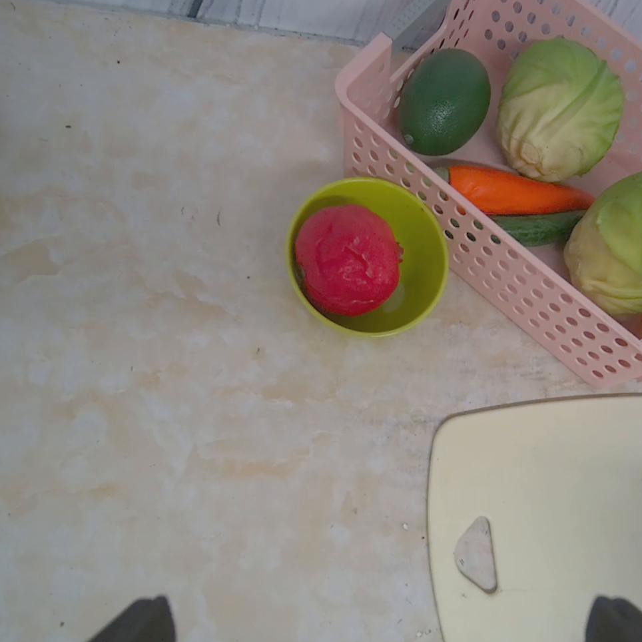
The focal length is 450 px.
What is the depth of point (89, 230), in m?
0.329
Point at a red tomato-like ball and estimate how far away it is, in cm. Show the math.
Pixel: (345, 244)
Opposite edges: (301, 269), (399, 250)
Span in the image = sqrt((399 - 301)^2 + (269 - 250)^2) = 100 px
Real span ≈ 6.4 cm
Distance from the camera = focal length * real span / span in the image = 450 * 6.4 / 100 = 28.8 cm
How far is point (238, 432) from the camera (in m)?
0.307
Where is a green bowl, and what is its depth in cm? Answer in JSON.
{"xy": [425, 266], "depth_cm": 32.2}
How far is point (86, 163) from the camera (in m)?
0.343
